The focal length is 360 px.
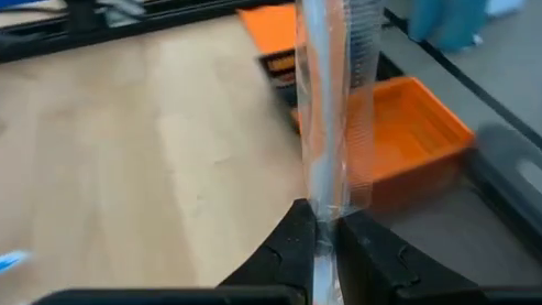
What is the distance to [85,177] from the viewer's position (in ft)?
1.30

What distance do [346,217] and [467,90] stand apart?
193.4cm

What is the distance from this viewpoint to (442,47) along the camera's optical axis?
196.7cm

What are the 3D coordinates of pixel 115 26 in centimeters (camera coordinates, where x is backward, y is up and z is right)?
(-56.0, 19.5, -24.0)

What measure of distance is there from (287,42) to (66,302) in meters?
0.55

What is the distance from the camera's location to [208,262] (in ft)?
1.07

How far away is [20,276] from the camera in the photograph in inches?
12.77

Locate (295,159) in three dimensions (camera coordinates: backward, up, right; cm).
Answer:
(-40.4, -0.8, 2.8)

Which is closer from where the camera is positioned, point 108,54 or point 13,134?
point 13,134

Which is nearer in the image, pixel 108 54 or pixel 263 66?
pixel 263 66

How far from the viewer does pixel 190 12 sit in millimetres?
589

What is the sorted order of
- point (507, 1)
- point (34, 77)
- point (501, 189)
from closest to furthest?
1. point (501, 189)
2. point (34, 77)
3. point (507, 1)

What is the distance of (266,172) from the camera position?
0.39 metres

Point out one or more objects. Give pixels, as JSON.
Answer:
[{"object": "wrapped pinkish toothbrush", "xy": [325, 86]}]

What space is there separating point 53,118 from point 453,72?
6.188ft

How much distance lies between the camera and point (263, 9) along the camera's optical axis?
0.61 meters

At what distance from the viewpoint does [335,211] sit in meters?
0.09

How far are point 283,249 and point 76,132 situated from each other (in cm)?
44.2
